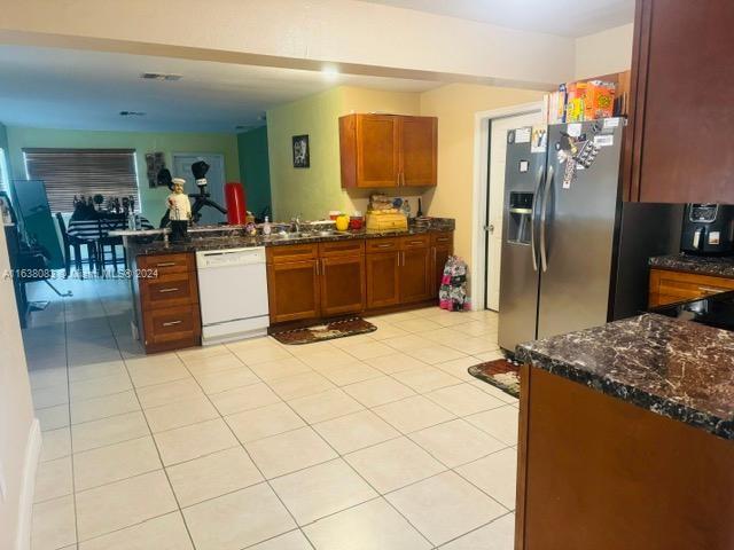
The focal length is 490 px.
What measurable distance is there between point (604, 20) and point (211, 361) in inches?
147

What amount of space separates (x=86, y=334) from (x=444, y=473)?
12.4 feet

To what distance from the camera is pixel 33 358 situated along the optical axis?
3986 millimetres

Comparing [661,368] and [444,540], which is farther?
[444,540]

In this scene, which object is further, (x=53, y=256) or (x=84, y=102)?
(x=53, y=256)

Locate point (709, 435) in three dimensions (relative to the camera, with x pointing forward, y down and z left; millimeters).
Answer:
(942, 310, -658)

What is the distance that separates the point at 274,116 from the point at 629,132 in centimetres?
619

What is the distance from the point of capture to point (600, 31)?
3.56 metres

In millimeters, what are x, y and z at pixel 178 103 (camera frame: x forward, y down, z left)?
(6145, -2150, 2366)

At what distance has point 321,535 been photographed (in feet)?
6.24

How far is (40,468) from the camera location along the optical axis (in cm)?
239

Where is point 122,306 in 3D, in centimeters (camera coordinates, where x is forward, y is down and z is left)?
(558, 36, 279)

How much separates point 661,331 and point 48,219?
8255mm

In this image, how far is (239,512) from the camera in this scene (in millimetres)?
2051

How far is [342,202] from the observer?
17.5ft

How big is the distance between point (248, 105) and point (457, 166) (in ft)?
10.0

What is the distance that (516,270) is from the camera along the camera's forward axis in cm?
361

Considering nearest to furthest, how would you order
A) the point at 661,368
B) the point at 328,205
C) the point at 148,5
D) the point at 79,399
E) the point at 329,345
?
1. the point at 661,368
2. the point at 148,5
3. the point at 79,399
4. the point at 329,345
5. the point at 328,205

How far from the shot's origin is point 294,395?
10.4 feet

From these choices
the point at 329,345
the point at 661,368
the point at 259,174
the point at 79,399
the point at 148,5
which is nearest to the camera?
the point at 661,368

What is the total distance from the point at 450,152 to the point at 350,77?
1292 millimetres

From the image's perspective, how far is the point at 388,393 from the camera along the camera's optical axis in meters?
3.16

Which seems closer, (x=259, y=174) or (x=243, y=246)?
(x=243, y=246)
